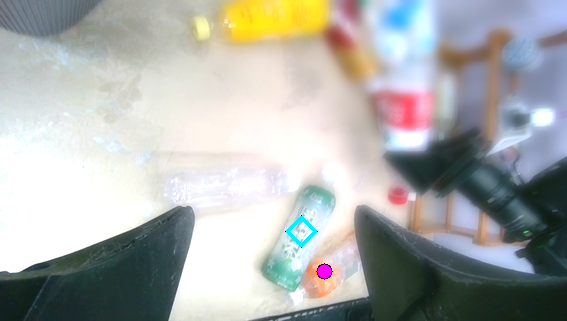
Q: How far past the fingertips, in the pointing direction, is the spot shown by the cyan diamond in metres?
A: 0.152 m.
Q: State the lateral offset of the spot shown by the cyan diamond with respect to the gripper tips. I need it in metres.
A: 0.030 m to the right.
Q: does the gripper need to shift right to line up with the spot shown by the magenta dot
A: Yes.
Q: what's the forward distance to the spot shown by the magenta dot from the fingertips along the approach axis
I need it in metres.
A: 0.114 m.
